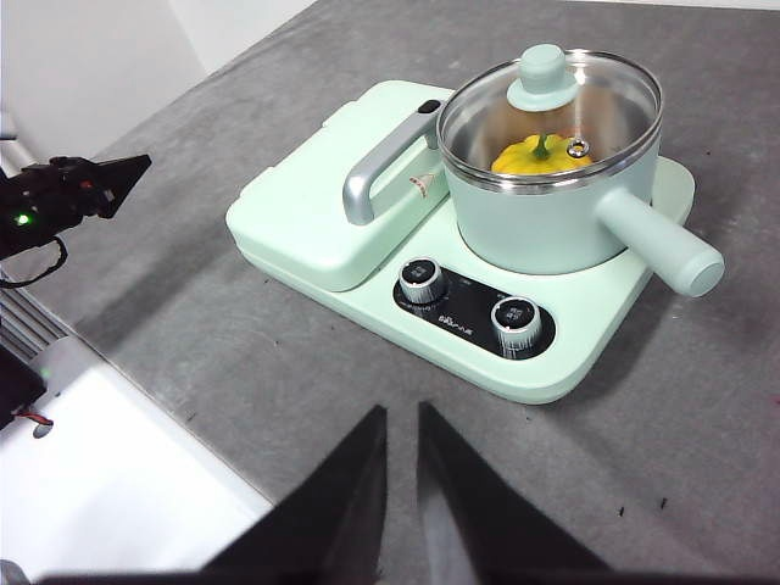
camera-to-lid at <605, 115> distance:
40.1 cm
est. length of the lid at <605, 115>:
15.2 cm
required jaw opening for the lid at <605, 115>:
9.5 cm
